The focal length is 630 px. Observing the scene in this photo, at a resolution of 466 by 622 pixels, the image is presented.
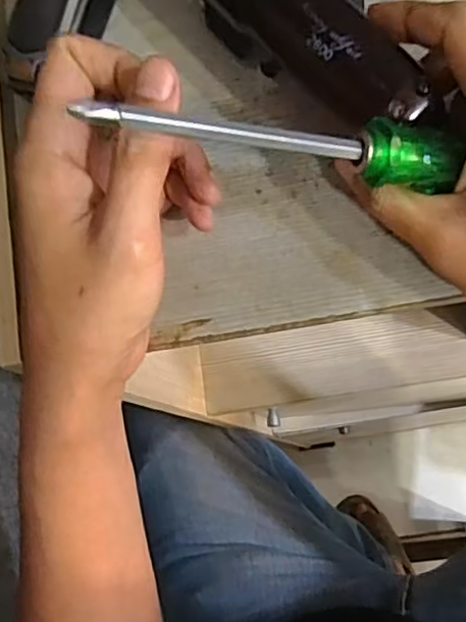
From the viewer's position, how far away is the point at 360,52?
0.888 ft

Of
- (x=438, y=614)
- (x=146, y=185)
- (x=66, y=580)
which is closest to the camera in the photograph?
(x=146, y=185)

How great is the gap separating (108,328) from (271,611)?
38.5 cm

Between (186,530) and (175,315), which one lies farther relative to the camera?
(186,530)

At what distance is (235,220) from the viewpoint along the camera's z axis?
32.4cm

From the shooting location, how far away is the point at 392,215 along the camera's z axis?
0.263 metres

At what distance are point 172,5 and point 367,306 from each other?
18.8cm

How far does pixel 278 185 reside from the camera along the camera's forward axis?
1.058ft

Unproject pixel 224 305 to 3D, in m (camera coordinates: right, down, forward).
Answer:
(-0.003, -0.001, 0.317)

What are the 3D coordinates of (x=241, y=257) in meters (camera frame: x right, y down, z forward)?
(0.006, -0.024, 0.320)

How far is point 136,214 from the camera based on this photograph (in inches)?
10.09

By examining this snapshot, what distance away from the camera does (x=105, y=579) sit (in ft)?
1.089

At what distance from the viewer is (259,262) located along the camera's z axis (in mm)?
317

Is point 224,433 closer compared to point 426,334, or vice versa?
point 426,334

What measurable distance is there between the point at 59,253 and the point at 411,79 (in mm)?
154

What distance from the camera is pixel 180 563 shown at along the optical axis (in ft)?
1.945

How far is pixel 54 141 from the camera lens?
270 millimetres

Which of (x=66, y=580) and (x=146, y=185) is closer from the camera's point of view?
(x=146, y=185)

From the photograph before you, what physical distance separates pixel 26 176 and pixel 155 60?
0.066m

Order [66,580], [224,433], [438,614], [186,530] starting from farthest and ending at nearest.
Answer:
[224,433], [186,530], [438,614], [66,580]

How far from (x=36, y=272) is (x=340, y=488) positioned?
992 millimetres

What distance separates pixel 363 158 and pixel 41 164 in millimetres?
123

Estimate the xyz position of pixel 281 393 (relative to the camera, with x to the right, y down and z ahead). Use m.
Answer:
(0.047, 0.078, 0.581)
